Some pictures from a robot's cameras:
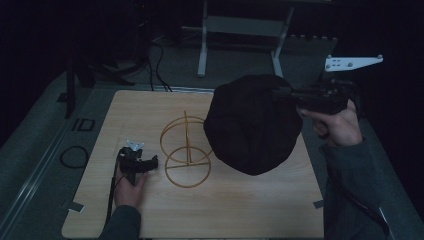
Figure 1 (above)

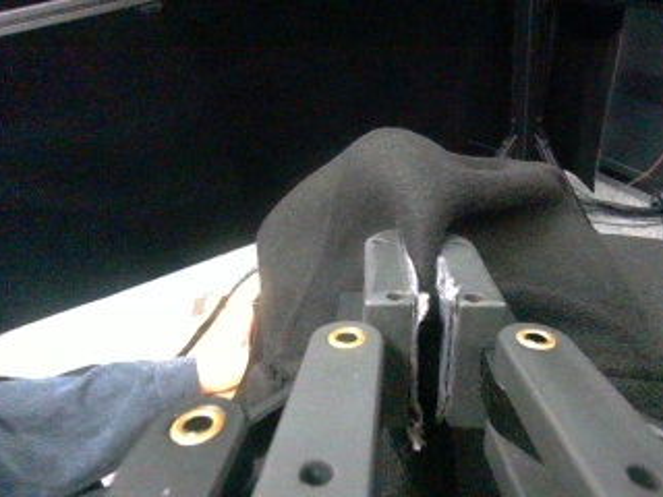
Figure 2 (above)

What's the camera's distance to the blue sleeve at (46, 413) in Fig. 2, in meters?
The camera is separated from the blue sleeve at (46, 413) in Fig. 2 by 0.495 m.
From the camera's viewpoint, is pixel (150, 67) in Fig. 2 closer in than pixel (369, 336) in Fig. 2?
No
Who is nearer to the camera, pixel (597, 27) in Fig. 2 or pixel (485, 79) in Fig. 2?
Comparing how far pixel (597, 27) in Fig. 2 and pixel (485, 79) in Fig. 2 are from the camera, the nearer is pixel (597, 27) in Fig. 2.
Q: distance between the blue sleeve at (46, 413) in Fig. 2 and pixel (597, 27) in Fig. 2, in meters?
Measured point to point, the blue sleeve at (46, 413) in Fig. 2 and pixel (597, 27) in Fig. 2 are 1.445 m apart.
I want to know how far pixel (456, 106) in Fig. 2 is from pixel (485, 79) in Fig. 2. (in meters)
A straight line from pixel (456, 106) in Fig. 2 to pixel (485, 79) in Fig. 2 would be 0.131 m long.
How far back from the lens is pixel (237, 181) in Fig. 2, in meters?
Pixel (237, 181) in Fig. 2 has a depth from the camera of 1.451 m.
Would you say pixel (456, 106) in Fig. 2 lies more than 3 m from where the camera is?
No
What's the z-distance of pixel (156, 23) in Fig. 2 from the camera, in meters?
Pixel (156, 23) in Fig. 2 is at a depth of 1.136 m.
